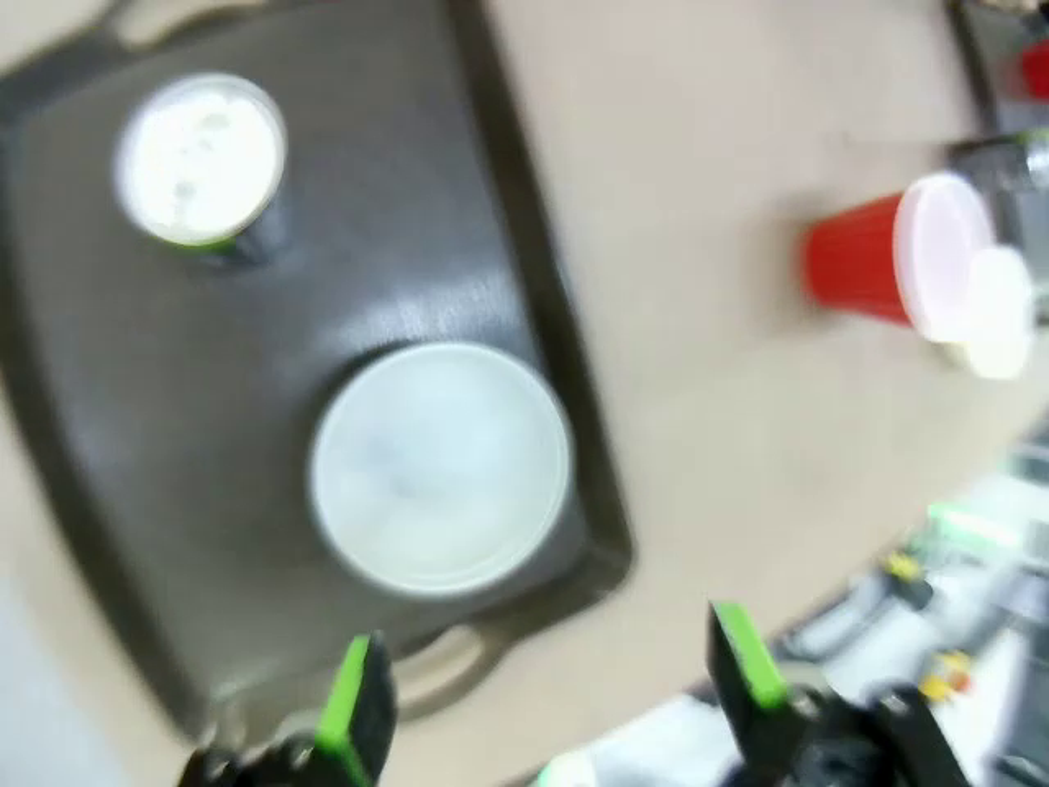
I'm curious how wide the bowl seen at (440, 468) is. The bowl seen at (440, 468): about 5.4 in.
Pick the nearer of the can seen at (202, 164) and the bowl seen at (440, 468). The can is closest.
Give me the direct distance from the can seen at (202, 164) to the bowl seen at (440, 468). It's about 7.7 in.
